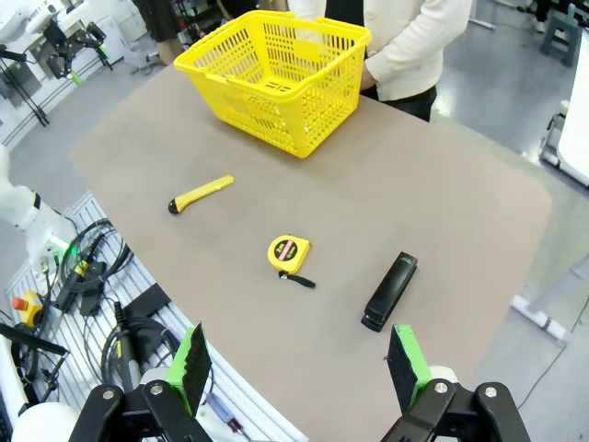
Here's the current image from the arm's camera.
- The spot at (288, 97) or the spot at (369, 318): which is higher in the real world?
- the spot at (288, 97)
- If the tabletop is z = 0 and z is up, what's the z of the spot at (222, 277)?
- 0.0 cm
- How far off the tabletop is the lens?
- 48.2 cm
